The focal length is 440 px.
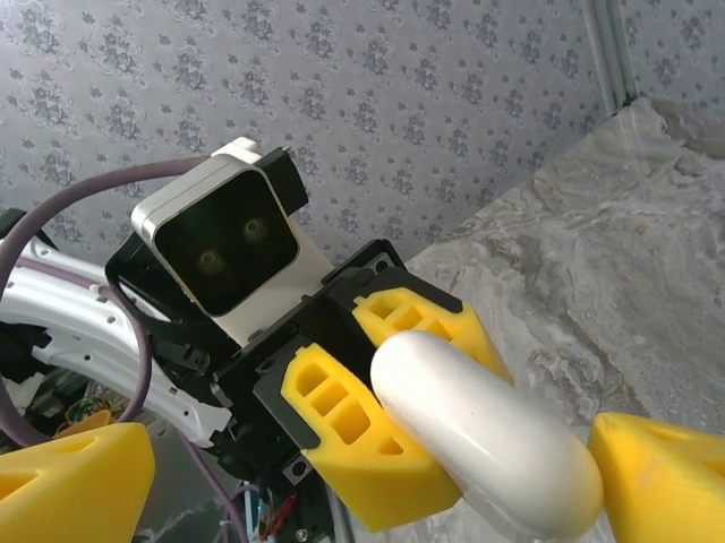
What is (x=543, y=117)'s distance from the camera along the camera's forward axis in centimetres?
77.7

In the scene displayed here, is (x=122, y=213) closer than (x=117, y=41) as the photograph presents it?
No

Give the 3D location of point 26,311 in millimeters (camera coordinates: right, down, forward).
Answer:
(-268, 32, 347)

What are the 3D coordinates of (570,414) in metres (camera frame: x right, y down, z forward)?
(0.206, 0.144, 0.440)

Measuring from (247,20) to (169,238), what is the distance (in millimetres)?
564

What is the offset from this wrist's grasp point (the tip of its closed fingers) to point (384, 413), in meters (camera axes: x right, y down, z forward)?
(0.004, 0.003, 0.027)

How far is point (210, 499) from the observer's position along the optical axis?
0.587 m

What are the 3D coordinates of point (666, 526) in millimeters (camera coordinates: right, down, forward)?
(49, 42, 72)

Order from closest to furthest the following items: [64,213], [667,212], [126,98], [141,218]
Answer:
1. [141,218]
2. [667,212]
3. [126,98]
4. [64,213]

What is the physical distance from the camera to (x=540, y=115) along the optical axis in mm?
775

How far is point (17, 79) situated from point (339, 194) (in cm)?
45.1

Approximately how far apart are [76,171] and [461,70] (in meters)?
0.592

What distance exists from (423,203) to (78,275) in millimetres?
570

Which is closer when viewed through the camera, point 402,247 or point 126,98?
point 126,98

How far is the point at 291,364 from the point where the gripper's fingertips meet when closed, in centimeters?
5.9

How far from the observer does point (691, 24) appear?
0.601 m

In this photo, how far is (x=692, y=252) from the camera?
49.0cm

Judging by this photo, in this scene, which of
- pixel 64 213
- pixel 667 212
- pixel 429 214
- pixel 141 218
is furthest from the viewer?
pixel 429 214

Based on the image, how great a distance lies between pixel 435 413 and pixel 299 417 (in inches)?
1.99

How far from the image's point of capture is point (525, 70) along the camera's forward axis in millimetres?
728

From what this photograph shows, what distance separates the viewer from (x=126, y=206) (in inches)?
25.69

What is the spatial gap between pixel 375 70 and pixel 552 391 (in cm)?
50.7

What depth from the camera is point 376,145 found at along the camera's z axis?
0.719 meters

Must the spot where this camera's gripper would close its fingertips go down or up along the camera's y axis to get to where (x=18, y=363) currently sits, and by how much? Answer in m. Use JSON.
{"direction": "down", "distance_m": 0.040}

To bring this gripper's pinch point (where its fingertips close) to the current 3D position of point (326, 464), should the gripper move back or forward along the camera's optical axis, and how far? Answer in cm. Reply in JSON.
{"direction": "forward", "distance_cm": 1.7}

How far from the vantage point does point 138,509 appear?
0.297 feet

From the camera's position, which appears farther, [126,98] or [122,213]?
[122,213]
